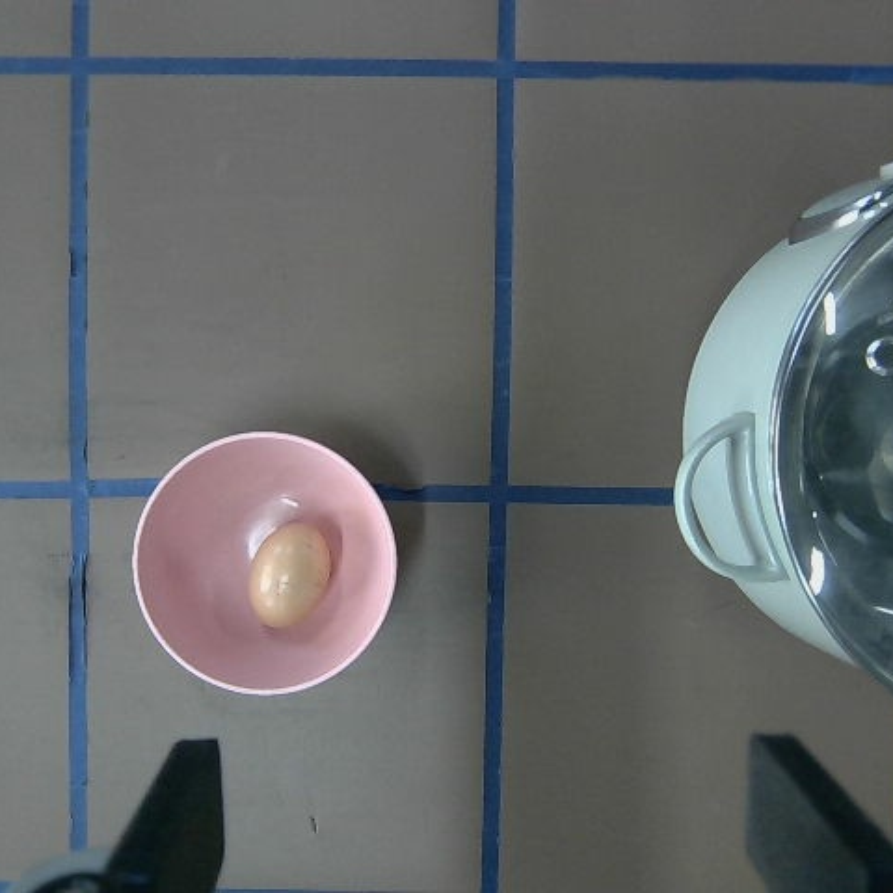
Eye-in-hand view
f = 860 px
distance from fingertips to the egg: 30.2 cm
